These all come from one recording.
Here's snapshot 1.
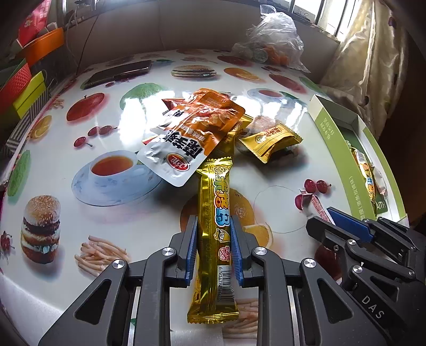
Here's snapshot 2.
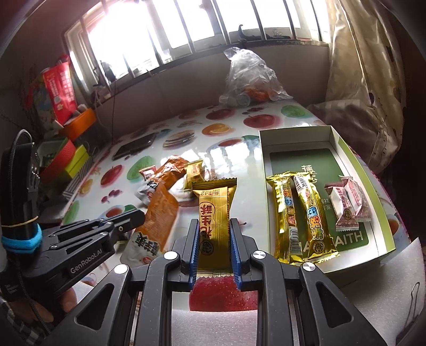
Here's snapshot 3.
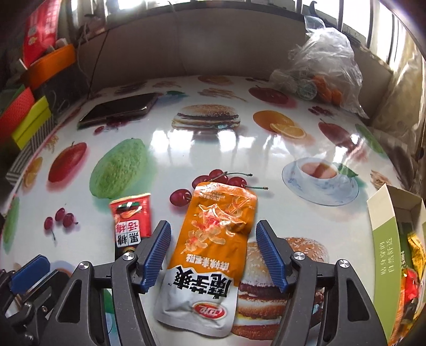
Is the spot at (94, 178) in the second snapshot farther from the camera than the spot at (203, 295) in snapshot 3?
Yes
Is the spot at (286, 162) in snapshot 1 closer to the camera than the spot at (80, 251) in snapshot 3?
No
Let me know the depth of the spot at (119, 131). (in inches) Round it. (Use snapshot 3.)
8in
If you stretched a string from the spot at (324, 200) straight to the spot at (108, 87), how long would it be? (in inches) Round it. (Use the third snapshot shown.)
23in
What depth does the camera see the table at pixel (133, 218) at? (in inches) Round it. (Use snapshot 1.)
5in
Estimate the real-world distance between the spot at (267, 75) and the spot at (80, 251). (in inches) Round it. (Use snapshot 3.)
20in
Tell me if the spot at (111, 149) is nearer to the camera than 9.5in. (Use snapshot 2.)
No
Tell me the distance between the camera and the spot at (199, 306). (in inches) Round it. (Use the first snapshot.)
3in
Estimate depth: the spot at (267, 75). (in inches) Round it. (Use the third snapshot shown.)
14in
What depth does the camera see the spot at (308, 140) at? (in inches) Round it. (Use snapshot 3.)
8in
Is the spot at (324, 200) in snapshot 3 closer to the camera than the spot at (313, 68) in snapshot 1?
Yes
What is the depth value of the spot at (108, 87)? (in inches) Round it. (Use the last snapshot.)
14in
